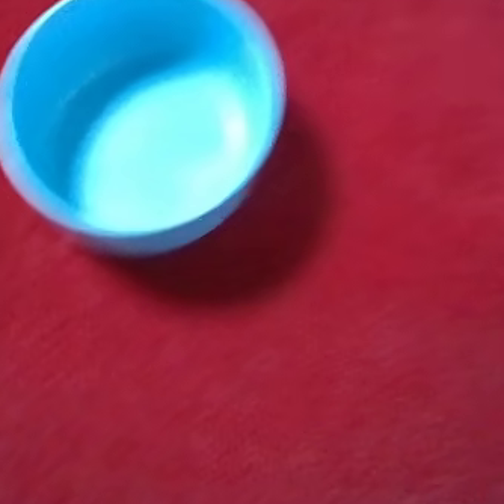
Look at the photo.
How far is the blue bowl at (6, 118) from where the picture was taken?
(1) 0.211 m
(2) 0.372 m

2

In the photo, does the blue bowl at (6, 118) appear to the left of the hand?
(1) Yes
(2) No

1

